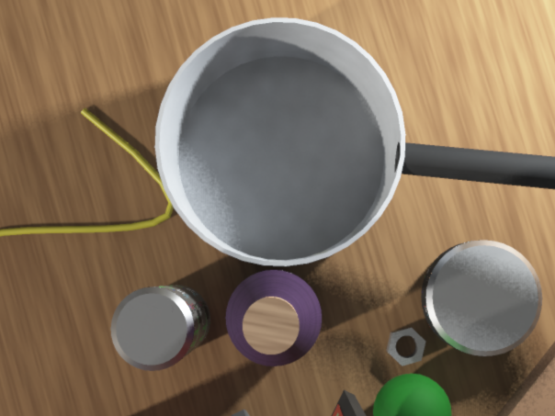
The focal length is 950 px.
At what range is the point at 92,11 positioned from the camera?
2.455 ft

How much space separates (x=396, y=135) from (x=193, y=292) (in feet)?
0.617

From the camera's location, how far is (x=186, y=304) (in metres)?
0.601

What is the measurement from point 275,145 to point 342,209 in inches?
2.83

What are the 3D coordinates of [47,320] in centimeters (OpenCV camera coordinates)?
(-17.8, 8.7, 73.1)

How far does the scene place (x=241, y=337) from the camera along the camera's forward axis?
1.867 feet

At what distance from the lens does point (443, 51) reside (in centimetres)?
74.3

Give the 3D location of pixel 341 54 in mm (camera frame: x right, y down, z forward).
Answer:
(46, -111, 684)

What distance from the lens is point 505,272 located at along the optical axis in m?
0.695

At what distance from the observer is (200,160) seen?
735 mm

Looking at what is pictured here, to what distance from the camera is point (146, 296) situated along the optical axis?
1.962 feet

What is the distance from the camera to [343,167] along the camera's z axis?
2.405 feet

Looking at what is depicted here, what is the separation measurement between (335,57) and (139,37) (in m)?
0.161

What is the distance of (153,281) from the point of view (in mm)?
733

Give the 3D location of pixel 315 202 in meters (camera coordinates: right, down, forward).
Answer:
(0.029, -0.004, 0.731)
